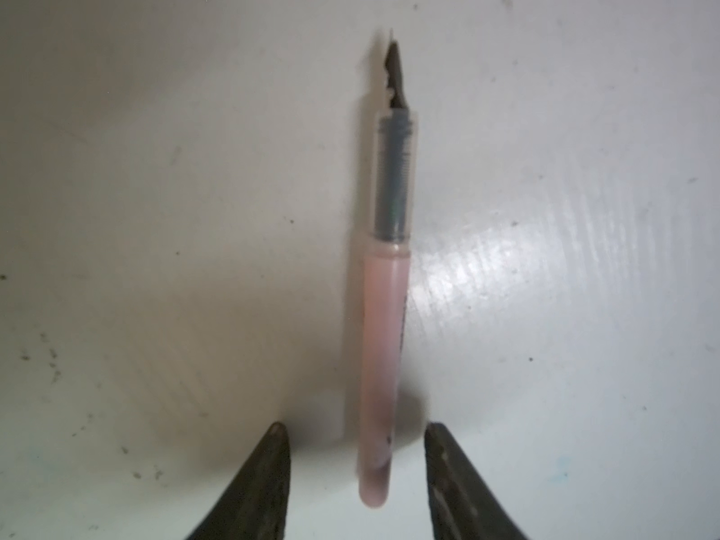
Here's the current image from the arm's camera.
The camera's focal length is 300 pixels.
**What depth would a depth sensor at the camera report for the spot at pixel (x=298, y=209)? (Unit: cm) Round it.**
8 centimeters

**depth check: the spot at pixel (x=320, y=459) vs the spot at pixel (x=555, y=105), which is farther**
the spot at pixel (x=320, y=459)

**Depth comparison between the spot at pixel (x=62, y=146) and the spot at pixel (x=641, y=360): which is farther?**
the spot at pixel (x=641, y=360)

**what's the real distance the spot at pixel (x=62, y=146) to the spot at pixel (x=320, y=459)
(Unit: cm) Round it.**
11 centimeters

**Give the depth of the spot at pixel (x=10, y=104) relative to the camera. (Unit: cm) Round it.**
7 centimeters

